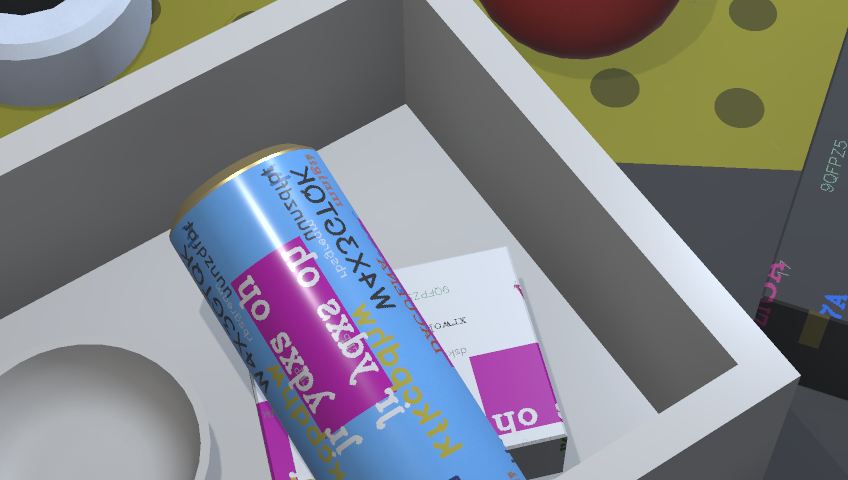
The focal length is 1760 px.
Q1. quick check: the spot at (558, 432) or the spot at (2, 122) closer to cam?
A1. spot at (558, 432)

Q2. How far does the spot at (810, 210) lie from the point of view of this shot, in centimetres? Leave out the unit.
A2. 56.1

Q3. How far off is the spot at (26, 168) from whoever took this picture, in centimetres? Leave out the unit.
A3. 54.0

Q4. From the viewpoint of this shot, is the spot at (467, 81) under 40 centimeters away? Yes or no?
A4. no

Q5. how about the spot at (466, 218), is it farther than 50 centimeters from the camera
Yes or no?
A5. yes

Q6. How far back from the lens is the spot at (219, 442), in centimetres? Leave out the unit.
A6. 56.7

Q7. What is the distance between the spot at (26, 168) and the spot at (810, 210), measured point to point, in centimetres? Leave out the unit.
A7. 24.6

